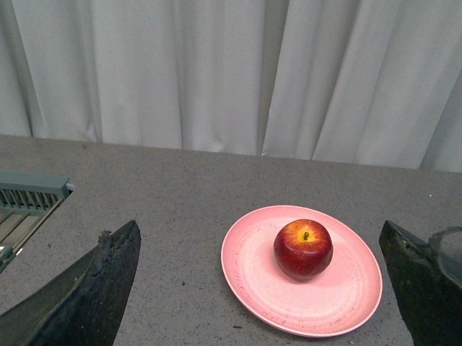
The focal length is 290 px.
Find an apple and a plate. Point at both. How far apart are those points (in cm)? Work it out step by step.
Apple: pixel (304, 248), depth ≈ 37.4 cm
Plate: pixel (329, 305), depth ≈ 38.2 cm
Offset across the image ≈ 8.7 cm
Depth offset = 38.2 - 37.4 = 0.8 cm
Total distance = √(offset across the image² + depth offset²) = √(8.7² + 0.8²) = 8.7 cm
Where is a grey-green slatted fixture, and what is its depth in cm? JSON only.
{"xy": [31, 196], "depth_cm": 59.9}
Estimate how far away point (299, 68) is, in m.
0.593
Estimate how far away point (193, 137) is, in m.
0.721
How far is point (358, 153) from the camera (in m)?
0.707
